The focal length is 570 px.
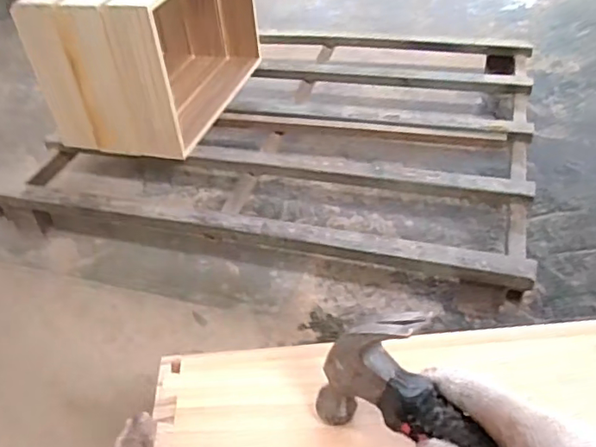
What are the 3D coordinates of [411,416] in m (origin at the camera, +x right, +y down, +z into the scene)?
(0.059, 0.100, 0.296)

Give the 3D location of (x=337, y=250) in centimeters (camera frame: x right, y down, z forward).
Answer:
(7.5, 5.2, 108.3)

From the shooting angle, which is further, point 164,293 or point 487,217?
point 487,217

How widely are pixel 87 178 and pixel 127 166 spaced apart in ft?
0.357

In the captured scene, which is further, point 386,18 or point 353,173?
point 386,18

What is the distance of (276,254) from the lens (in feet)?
4.132

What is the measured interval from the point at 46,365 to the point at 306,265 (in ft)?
1.815

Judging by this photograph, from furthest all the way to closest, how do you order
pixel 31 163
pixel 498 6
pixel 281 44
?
pixel 498 6 > pixel 281 44 > pixel 31 163

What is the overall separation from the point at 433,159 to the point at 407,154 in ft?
0.229

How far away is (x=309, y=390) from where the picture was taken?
1.216 feet

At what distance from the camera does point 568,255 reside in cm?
119.2

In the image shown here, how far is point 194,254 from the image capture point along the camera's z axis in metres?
1.259

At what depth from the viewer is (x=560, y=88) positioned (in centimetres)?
167.9

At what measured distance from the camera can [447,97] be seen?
172.1 centimetres

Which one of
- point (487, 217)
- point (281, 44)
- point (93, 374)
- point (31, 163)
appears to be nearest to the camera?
point (93, 374)

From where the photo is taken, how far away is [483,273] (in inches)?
38.51

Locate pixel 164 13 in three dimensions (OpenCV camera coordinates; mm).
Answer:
(-384, -602, 1608)

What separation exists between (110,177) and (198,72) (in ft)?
1.237

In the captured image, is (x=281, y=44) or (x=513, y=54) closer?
(x=513, y=54)

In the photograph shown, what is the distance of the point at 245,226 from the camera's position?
42.91 inches

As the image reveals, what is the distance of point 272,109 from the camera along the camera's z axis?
1.407 m

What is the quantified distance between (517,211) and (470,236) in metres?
0.140

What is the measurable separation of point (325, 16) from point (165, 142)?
1174mm
